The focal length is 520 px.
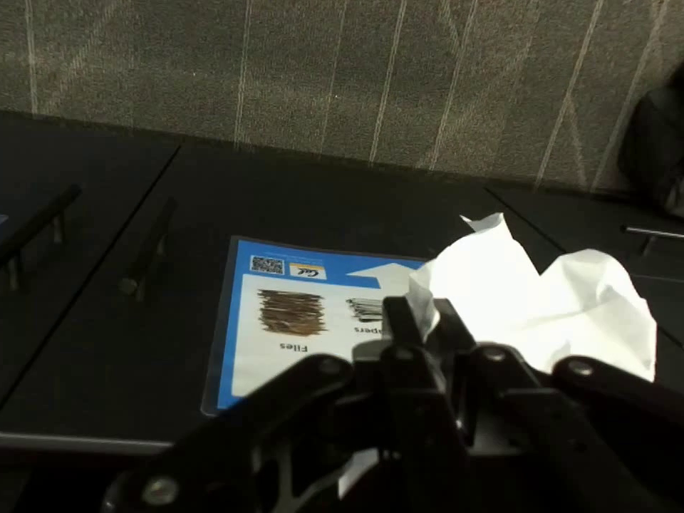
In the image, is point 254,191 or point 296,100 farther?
point 296,100

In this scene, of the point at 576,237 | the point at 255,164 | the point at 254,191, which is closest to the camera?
the point at 254,191

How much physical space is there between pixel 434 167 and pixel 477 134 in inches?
3.48

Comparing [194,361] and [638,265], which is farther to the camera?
[638,265]

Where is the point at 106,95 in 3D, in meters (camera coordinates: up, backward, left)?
(0.248, -0.791, 0.361)

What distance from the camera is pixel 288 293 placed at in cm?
38.7

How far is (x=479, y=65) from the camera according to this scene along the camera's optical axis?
848mm

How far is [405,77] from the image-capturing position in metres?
0.840

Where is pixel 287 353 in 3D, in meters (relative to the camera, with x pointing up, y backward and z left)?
(-0.059, -0.317, 0.033)

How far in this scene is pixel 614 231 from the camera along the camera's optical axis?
711mm

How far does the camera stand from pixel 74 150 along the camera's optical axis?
24.14 inches

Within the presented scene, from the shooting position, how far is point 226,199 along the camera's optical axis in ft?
1.829

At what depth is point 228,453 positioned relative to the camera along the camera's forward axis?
3.57 inches

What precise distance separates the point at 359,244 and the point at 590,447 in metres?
0.420

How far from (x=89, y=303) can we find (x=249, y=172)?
366 mm

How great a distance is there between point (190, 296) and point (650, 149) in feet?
2.624

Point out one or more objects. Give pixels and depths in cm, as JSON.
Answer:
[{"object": "paper", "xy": [550, 306], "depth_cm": 16.5}]

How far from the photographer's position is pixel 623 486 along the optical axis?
0.077 meters
